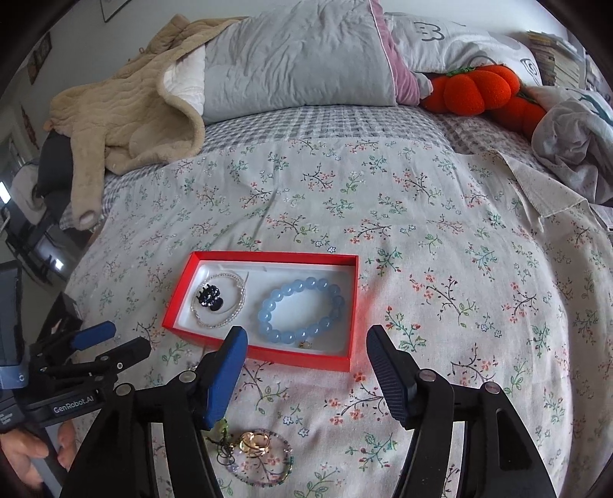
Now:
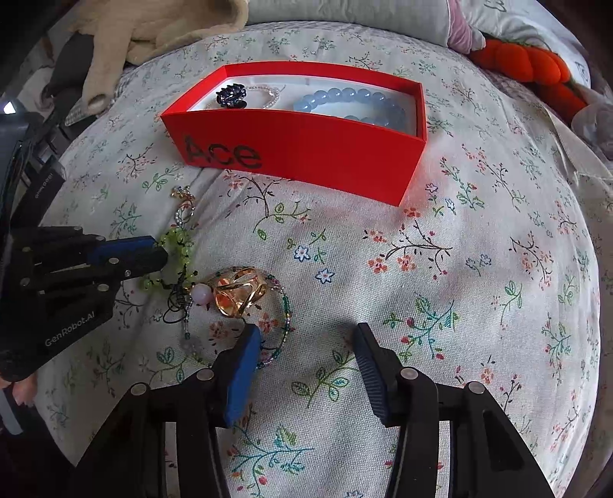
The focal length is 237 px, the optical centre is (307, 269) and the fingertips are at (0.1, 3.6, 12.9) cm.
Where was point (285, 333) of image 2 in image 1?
[285, 465]
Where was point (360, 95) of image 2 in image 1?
[308, 284]
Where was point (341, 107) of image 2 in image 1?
[295, 298]
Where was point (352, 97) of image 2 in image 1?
[301, 288]
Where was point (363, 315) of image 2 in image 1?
[330, 451]
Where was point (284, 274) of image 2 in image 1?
[279, 433]
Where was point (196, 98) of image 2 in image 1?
[181, 297]
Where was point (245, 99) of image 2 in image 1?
[220, 296]
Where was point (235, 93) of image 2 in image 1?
[211, 295]
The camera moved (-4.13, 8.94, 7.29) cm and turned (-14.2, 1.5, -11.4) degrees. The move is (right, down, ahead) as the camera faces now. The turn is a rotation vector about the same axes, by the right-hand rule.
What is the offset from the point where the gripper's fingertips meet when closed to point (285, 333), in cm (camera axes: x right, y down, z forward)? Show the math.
Match in image 1: (285, 465)
Lens distortion: too large to triangulate
Estimated depth ≈ 11.6 cm
Right of the camera = (x - centre x) * depth / focal length = (285 - 307) * 11.6 / 237 = -1.1 cm
Down from the camera = (y - centre y) * depth / focal length = (333 - 269) * 11.6 / 237 = 3.1 cm
Offset = (right, down, depth) - fingertips = (-1.1, 3.1, 11.6) - (0.1, 3.6, 12.9) = (-1.2, -0.5, -1.3) cm
Between the fingers? yes
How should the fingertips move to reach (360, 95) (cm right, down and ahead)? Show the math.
Match in image 1: (308, 284)
Lens distortion: too large to triangulate
Estimated depth ≈ 13.4 cm
Right of the camera ≈ 3.9 cm
Down from the camera ≈ -12.6 cm
Offset = (right, down, depth) - fingertips = (3.9, -12.6, 13.4) - (0.1, 3.6, 12.9) = (3.8, -16.2, 0.5) cm
Between the fingers? no
